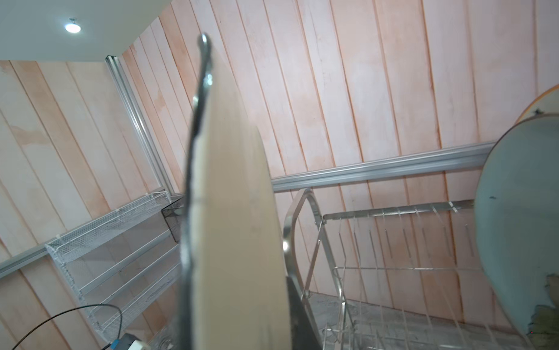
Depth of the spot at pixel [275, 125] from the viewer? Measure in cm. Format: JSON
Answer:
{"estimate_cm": 56.3}
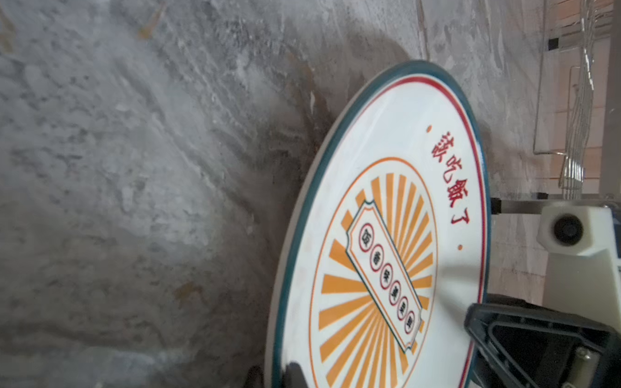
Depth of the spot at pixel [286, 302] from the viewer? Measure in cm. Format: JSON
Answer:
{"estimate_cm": 8.6}
